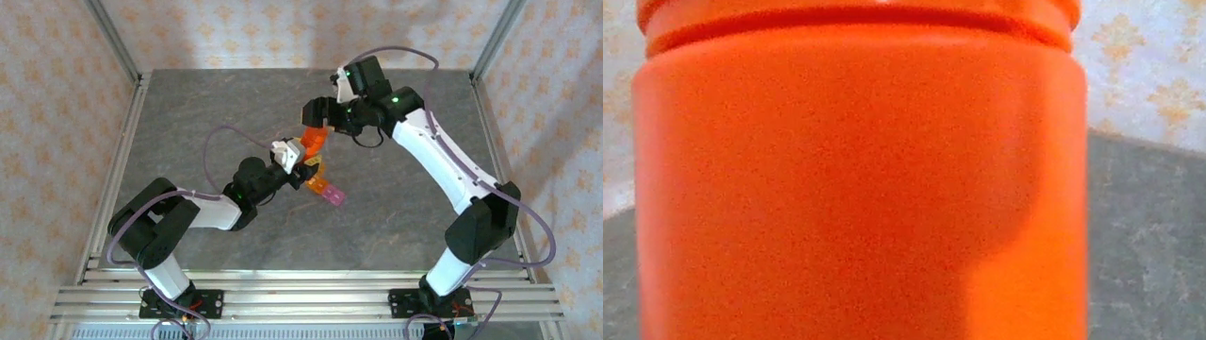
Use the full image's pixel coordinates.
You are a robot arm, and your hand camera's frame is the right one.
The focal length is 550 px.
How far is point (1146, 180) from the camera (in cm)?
51.5
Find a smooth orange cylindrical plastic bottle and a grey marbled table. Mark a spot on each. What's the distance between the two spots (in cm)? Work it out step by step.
Smooth orange cylindrical plastic bottle: pixel (854, 247), depth ~ 4.9 cm
Grey marbled table: pixel (1195, 275), depth ~ 38.6 cm
Difference across the image ~ 23.9 cm
Depth difference = 38.6 - 4.9 = 33.7 cm
Total distance = sqrt(difference across the image**2 + depth difference**2) = sqrt(23.9**2 + 33.7**2) = 41.3 cm
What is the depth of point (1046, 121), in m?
0.055
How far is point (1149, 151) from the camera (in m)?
0.571
